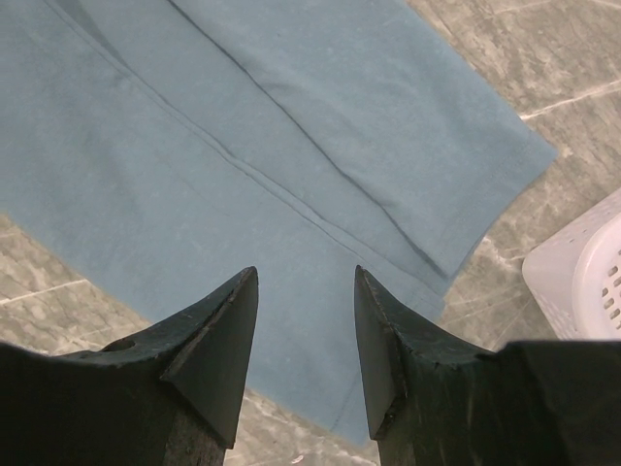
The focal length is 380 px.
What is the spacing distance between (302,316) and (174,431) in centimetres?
19.6

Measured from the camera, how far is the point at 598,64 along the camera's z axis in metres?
0.28

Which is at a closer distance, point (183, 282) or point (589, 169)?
point (183, 282)

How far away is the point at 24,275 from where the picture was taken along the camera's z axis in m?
0.24

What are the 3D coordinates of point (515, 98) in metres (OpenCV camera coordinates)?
(0.144, -0.097, 0.276)

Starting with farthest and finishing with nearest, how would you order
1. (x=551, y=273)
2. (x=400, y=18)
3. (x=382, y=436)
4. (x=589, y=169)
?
(x=589, y=169) → (x=400, y=18) → (x=551, y=273) → (x=382, y=436)

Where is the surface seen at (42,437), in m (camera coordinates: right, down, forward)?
(-0.029, 0.022, 0.040)

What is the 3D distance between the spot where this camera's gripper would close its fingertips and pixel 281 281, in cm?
11.2

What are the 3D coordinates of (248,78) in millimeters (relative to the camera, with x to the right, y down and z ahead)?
(-46, -101, 251)

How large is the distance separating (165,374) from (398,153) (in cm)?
23.2

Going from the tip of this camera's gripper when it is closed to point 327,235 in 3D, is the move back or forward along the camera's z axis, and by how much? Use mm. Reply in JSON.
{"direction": "forward", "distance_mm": 110}

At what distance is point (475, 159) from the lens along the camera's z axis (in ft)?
0.87

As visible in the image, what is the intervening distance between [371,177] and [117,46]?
18.3cm

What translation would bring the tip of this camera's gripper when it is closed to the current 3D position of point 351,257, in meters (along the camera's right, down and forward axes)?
(0.028, 0.000, 0.114)

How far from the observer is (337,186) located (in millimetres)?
263

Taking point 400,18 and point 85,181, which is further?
point 400,18

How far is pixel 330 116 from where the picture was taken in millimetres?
257

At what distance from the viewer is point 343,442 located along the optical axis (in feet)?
0.89

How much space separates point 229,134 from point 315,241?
0.09 metres

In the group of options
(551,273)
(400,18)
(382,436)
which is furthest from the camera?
(400,18)

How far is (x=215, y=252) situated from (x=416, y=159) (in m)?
0.15

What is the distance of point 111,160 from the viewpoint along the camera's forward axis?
24.1 centimetres

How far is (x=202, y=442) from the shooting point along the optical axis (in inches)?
3.23

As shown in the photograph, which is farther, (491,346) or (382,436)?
(491,346)

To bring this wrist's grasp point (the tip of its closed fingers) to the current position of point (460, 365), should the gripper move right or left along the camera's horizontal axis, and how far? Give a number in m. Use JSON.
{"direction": "right", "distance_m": 0.021}

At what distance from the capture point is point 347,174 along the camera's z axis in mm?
260

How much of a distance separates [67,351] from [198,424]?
219 mm
